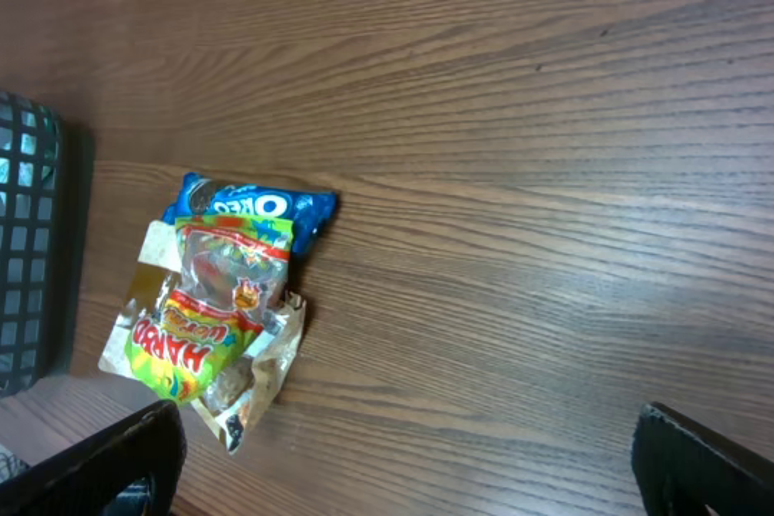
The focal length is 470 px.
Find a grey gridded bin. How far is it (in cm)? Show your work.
Position in the image: (16, 214)
Edge pixels: (20, 96), (20, 389)
Apparent size = 389 - 96 = 293 px
Actual size ≈ 34.8 cm
Distance from the camera = focal length · actual size / apparent size = 470 · 34.8 / 293 = 55.8 cm
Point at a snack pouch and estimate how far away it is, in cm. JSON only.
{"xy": [207, 198], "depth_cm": 42.9}
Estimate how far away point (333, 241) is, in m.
0.40
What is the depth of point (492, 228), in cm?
33.5
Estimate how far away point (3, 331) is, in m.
0.53
